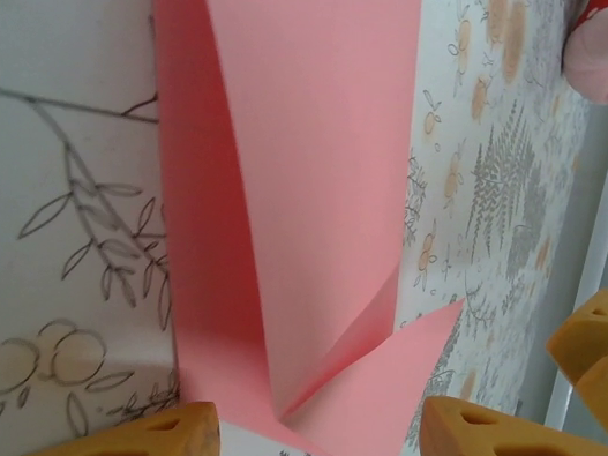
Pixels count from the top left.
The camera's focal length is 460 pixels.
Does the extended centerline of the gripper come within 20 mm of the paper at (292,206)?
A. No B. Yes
A. No
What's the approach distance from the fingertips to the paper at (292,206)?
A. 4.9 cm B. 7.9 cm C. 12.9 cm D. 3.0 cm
D. 3.0 cm
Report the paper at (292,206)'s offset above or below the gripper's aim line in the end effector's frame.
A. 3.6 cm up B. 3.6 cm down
A. 3.6 cm up
